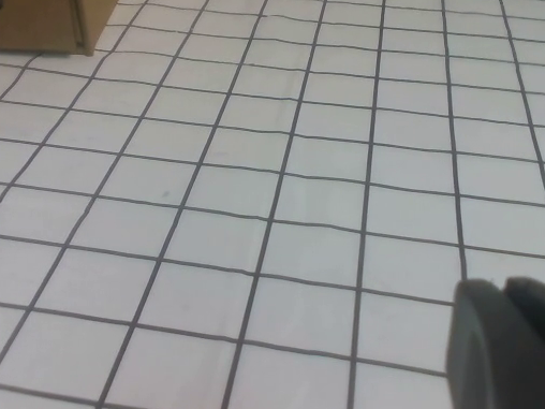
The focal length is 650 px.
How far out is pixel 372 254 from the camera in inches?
12.57

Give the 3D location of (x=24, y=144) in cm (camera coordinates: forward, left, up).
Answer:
(38.2, 14.8, 3.6)

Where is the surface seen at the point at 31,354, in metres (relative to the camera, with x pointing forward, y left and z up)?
(0.270, 0.101, -0.063)

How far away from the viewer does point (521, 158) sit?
383 millimetres

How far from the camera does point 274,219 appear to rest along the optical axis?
0.34 m

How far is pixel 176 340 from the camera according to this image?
277 mm

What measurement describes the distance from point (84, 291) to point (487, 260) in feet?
0.63

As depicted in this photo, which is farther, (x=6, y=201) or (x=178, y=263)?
(x=6, y=201)

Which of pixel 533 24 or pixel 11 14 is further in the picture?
pixel 533 24

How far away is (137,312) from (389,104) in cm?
22.3

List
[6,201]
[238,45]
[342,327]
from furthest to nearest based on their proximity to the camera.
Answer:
[238,45], [6,201], [342,327]

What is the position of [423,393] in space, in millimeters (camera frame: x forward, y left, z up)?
(262, -60, -75)

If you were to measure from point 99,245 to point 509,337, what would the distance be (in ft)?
0.84

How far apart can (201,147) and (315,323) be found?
14.4 cm

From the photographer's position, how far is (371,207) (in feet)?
1.14

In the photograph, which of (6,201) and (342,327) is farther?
(6,201)

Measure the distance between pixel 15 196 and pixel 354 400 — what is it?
20.8cm

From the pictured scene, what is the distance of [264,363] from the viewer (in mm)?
270

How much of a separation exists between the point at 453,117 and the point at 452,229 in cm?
10.7

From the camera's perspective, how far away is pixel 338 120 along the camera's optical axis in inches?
16.13

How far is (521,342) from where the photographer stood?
90mm

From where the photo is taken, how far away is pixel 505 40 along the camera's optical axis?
0.50 m

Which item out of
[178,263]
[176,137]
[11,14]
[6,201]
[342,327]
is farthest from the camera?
[11,14]
